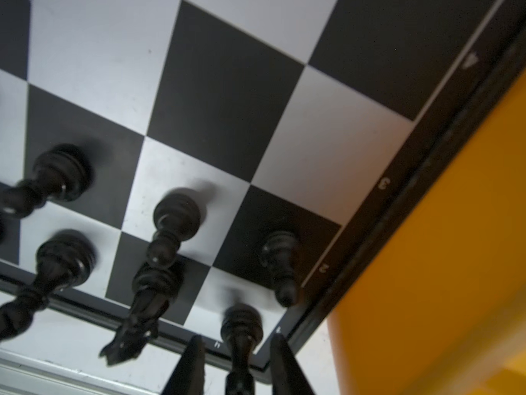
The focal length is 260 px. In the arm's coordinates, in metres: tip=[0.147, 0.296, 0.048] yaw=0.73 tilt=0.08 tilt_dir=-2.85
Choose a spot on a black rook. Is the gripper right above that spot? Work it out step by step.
Black rook: at (240, 382)
Going straight down, the gripper lands at: (234, 324)
Gap right in the image ≈ 0.003 m
Gap up in the image ≈ -0.004 m
Image right, in the arm's axes = (cos(yaw), sin(yaw)) = (cos(0.73), sin(0.73)) = (0.745, 0.667)
Image up, in the arm's axes = (-sin(yaw), cos(yaw)) = (-0.667, 0.745)
Move = gap right × image right + gap up × image up = 0.003 × (0.745, 0.667) + (-0.004) × (-0.667, 0.745) = (0.005, -0.001) m
New position = tip + move = (0.147, 0.296) + (0.005, -0.001) = (0.152, 0.295) m
Distance to move = √(0.005² + (-0.001)²) = 0.005 m
Lined up (within 0.02 m)? 0.005 < 0.02, so yes
